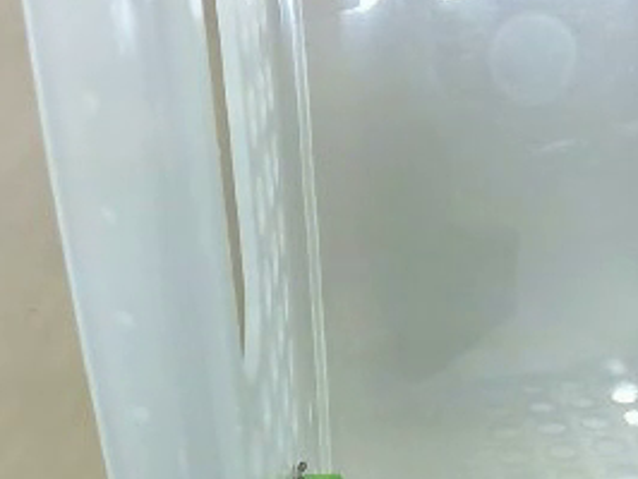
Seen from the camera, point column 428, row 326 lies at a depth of 7.8 inches.
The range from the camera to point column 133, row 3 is 2.7 inches.
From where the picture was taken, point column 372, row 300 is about 7.7 inches away.
